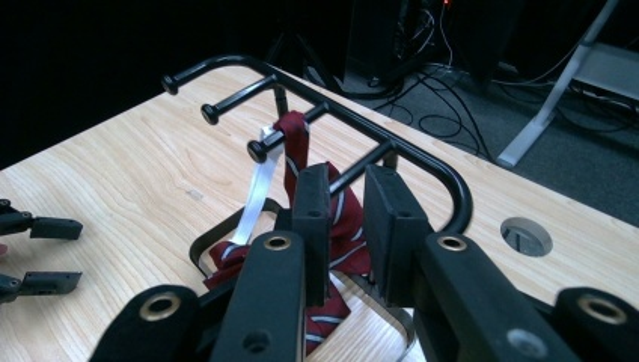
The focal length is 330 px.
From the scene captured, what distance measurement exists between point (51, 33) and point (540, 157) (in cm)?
168.3

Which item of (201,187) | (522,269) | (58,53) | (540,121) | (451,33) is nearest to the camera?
(522,269)

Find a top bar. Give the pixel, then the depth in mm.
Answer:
(421, 162), 149 mm

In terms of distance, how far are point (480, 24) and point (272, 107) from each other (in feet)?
4.351

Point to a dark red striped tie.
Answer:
(300, 142)

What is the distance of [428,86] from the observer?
5.641 feet

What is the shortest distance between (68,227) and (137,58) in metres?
0.828

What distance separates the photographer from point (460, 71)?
1.786 meters

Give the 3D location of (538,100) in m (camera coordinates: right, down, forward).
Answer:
(1.096, -0.401, 1.621)

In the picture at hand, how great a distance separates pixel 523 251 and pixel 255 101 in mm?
412

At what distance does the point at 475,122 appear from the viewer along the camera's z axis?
151.1cm

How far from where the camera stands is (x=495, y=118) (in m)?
1.531

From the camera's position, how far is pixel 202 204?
1.244 ft

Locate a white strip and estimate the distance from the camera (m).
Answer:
(259, 187), 0.227 m

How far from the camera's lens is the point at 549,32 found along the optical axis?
5.018ft

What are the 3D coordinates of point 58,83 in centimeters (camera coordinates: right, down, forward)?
(-67.6, -25.1, 84.2)

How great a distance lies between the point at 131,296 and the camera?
30.6 centimetres

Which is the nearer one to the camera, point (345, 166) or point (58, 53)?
point (345, 166)

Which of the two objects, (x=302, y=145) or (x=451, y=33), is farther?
(x=451, y=33)

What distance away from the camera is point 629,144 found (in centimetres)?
139.6
